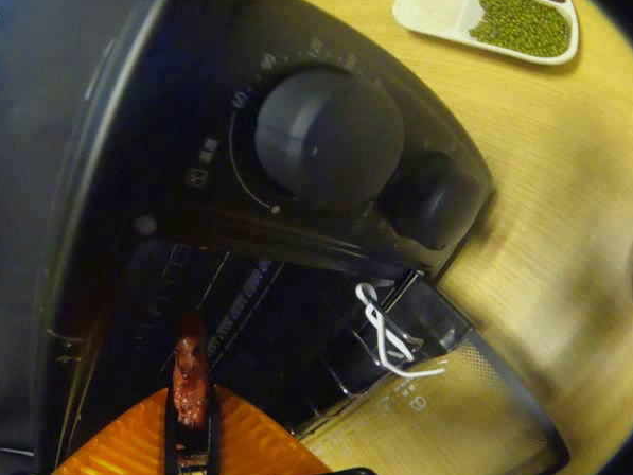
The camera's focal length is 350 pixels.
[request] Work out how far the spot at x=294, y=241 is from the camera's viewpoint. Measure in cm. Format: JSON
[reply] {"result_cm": 10.2}
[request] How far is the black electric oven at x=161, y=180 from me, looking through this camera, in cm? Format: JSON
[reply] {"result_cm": 6.9}
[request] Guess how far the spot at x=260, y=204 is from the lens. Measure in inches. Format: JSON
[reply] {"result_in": 3.5}
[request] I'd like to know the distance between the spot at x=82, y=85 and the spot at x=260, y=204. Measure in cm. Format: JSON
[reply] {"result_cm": 34.8}
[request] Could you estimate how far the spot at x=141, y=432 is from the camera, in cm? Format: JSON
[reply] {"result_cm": 8.3}
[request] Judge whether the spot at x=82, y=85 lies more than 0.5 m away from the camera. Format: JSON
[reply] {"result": false}
